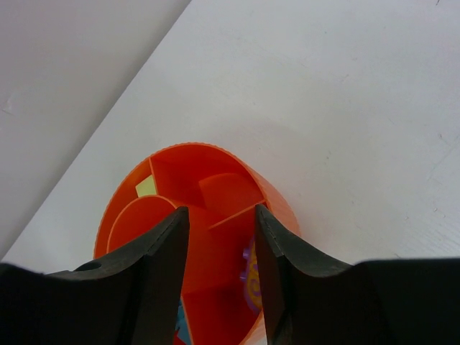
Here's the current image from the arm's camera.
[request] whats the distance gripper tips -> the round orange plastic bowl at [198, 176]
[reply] 11.9 centimeters
